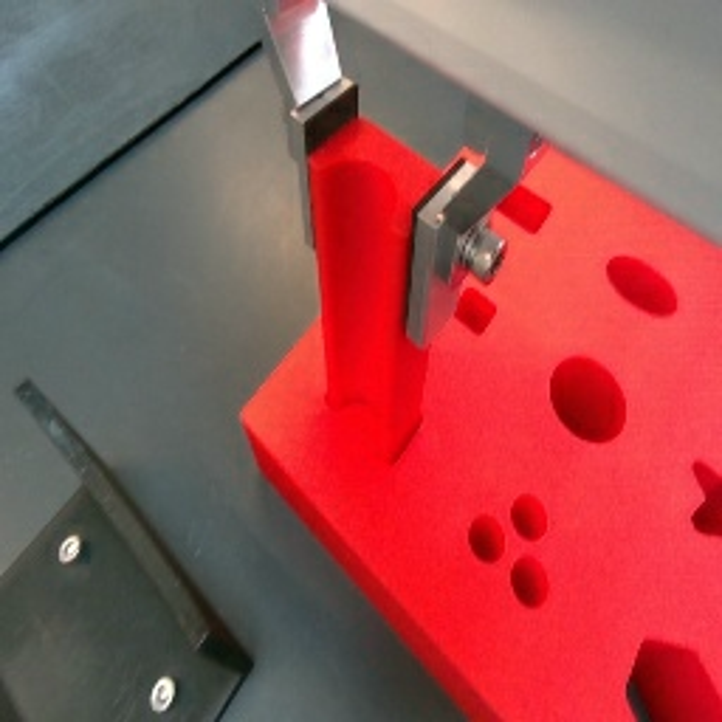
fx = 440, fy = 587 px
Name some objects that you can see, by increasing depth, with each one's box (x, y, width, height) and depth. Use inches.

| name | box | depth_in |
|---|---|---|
| red board with holes | [243, 124, 479, 598] | 7.3 |
| black metal bracket | [0, 381, 251, 341] | 8.0 |

